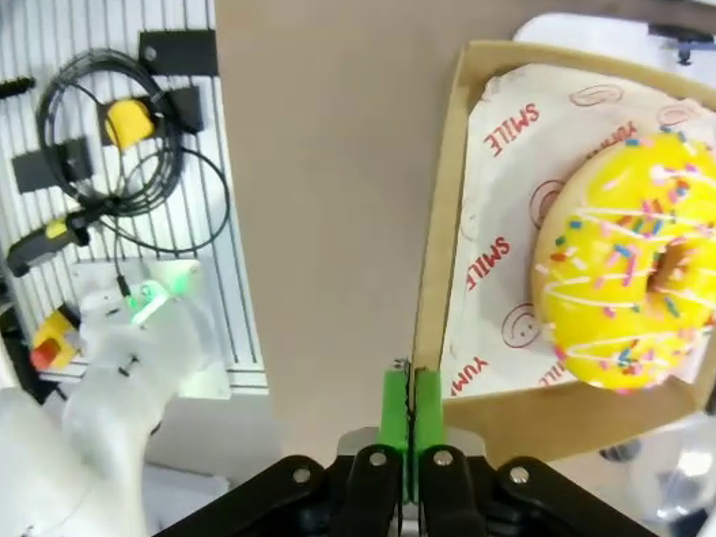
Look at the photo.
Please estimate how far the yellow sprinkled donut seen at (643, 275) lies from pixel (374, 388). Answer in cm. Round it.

42 cm

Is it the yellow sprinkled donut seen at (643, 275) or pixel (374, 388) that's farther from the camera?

pixel (374, 388)

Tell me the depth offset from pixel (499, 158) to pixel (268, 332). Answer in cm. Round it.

37 cm

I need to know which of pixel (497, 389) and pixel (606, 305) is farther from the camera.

pixel (497, 389)

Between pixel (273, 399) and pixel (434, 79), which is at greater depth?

pixel (273, 399)

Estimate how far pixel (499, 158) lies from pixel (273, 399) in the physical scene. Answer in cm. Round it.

47 cm

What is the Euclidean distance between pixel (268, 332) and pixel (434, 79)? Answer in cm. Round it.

31 cm

